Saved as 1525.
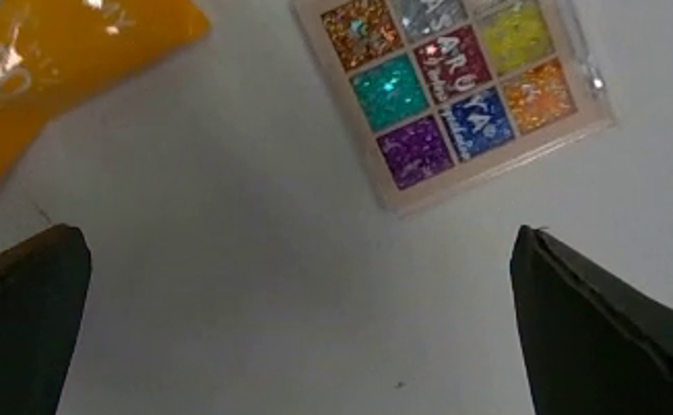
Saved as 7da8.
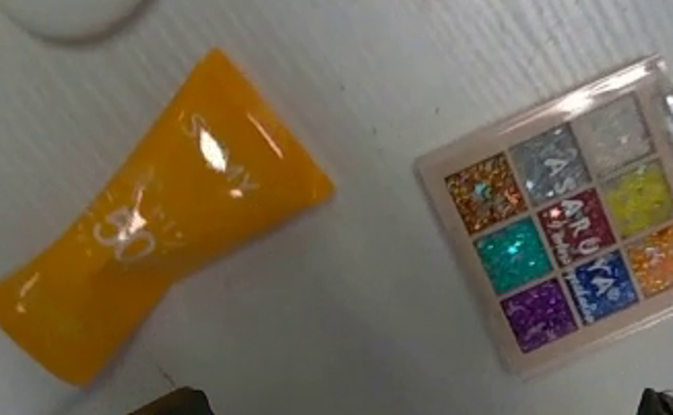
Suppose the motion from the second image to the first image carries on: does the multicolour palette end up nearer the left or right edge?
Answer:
left
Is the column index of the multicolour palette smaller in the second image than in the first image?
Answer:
no
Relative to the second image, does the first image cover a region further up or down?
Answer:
down
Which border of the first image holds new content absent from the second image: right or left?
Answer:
right
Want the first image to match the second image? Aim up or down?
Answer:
up
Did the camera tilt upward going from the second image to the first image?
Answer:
no
